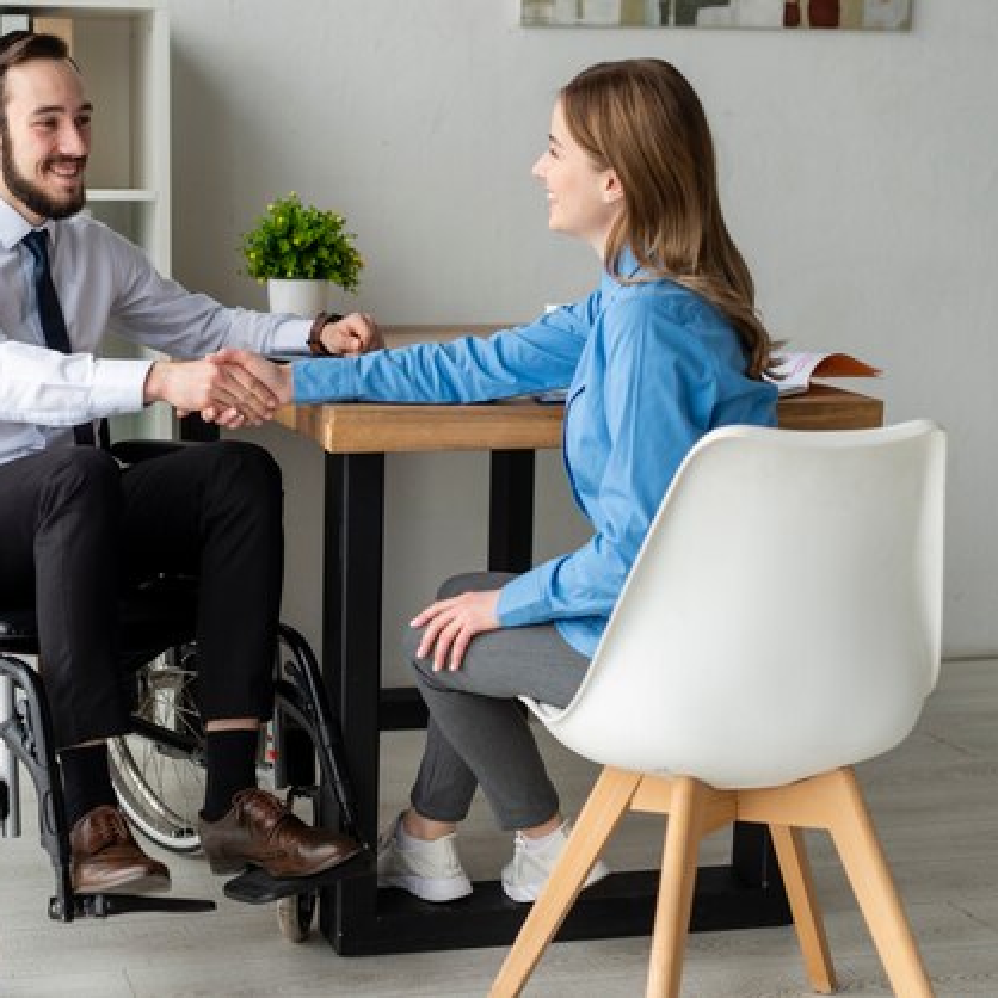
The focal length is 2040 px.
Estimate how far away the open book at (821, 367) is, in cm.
255.5
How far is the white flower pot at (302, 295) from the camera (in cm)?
334.2
